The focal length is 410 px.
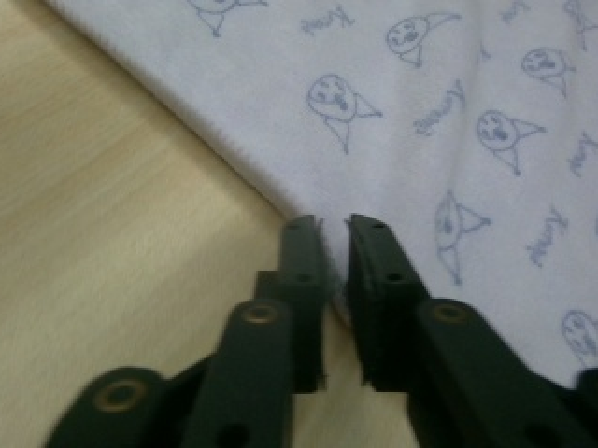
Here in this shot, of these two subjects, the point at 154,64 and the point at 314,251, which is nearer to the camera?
the point at 314,251

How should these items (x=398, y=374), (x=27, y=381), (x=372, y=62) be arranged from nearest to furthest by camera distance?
(x=398, y=374)
(x=27, y=381)
(x=372, y=62)

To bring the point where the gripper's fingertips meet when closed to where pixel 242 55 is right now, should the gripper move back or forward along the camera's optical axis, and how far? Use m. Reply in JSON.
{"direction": "forward", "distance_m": 0.034}

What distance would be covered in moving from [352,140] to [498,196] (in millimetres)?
63

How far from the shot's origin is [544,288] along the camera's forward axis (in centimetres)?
14.7

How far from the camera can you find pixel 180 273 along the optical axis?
4.94 inches

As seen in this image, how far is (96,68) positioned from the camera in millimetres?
132

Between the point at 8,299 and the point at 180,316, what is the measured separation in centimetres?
4.6

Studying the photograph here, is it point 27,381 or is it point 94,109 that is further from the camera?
point 94,109

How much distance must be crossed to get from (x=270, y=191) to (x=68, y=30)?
0.308 ft

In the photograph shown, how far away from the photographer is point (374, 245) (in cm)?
9.1

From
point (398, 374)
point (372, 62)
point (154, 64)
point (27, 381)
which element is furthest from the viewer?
point (372, 62)

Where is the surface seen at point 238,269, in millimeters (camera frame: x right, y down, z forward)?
(-20, 15, 132)

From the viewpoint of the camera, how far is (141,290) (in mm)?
120

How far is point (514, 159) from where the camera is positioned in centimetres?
16.8

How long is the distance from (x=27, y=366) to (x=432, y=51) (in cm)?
18.3

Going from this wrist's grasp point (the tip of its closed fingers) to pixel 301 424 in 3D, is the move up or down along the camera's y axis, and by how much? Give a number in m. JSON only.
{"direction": "down", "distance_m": 0.053}

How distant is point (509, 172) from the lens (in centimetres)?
16.5

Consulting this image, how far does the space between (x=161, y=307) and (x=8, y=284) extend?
41 millimetres

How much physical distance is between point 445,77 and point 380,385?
0.135 metres

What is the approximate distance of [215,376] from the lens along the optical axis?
5.7 cm

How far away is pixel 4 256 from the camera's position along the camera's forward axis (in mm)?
112

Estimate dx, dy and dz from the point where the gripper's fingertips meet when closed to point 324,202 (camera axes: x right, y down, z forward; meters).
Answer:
(-0.001, -0.014, 0.009)

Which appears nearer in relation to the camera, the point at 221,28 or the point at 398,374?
the point at 398,374

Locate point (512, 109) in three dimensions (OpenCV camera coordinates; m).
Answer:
(0.094, -0.050, 0.178)

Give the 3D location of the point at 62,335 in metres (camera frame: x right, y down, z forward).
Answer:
(-0.065, 0.030, 0.109)

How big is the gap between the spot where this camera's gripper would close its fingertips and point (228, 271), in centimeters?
3.6
